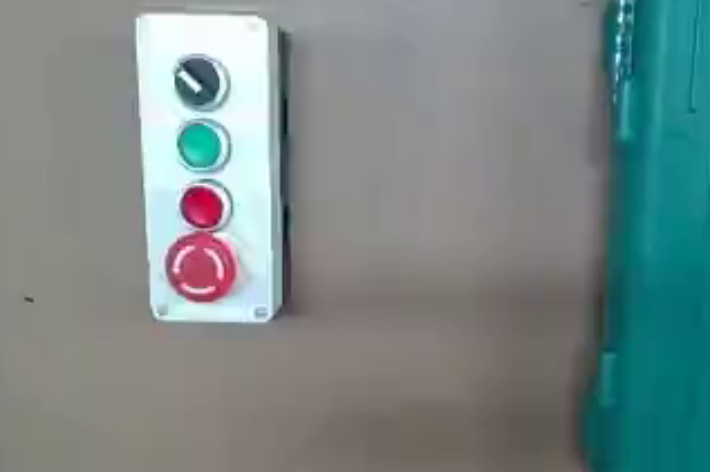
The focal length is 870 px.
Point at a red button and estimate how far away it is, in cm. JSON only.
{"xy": [200, 269], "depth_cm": 47.9}
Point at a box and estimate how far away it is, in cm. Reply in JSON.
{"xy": [209, 168], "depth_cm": 47.6}
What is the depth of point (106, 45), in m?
0.526
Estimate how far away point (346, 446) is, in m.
0.599
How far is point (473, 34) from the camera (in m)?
0.525
